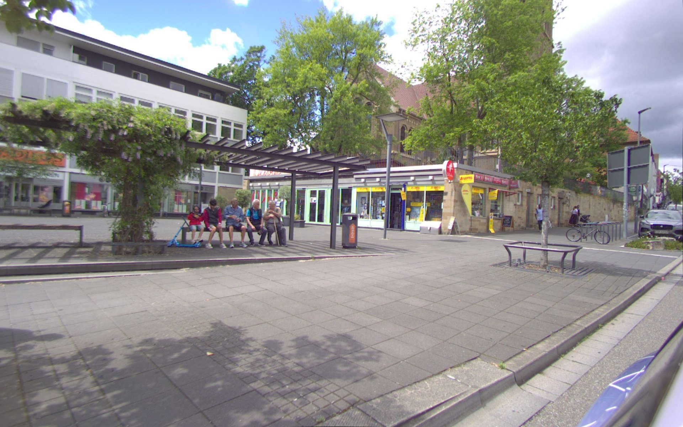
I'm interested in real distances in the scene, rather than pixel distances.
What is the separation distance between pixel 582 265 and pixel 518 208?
15.0m

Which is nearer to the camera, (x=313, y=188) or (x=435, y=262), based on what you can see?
(x=435, y=262)

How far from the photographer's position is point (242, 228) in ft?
32.4

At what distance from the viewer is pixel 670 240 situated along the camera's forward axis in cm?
1524

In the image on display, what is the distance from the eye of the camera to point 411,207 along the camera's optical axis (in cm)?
2071

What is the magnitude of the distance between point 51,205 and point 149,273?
87.8ft

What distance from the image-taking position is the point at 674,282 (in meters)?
7.61

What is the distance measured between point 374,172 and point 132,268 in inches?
681

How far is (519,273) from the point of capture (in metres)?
7.61

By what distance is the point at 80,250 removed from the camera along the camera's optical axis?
24.3 feet

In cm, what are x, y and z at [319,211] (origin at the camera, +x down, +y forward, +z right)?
(17, 2978, -144)

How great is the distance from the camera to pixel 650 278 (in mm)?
7272

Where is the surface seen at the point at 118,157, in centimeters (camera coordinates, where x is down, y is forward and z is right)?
(-102, 717, -444)

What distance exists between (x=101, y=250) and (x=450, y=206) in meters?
15.7

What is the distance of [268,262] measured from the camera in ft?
25.1

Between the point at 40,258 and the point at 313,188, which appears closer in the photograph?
the point at 40,258

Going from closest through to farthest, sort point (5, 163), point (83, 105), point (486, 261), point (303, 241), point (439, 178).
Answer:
point (83, 105)
point (486, 261)
point (303, 241)
point (439, 178)
point (5, 163)

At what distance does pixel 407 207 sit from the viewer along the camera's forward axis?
2074cm

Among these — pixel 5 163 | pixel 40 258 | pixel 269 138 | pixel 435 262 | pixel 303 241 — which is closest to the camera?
pixel 40 258

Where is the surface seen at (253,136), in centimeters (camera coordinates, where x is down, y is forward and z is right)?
(-875, 4398, -1042)

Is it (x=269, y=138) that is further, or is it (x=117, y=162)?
(x=269, y=138)

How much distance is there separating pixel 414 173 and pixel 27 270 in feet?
58.1

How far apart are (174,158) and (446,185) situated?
1448 cm
